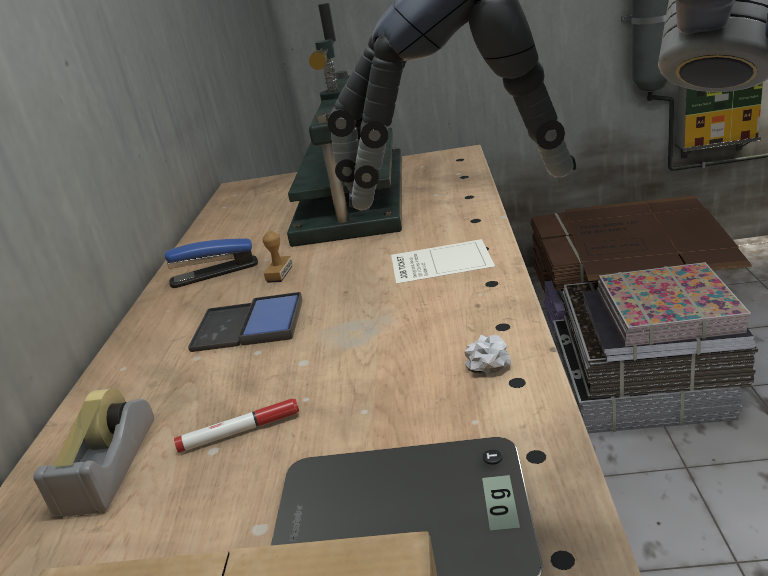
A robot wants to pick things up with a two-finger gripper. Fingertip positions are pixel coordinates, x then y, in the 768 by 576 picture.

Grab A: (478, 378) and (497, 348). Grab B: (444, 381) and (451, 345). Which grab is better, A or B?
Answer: A

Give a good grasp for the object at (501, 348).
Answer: [[460, 357], [515, 368]]

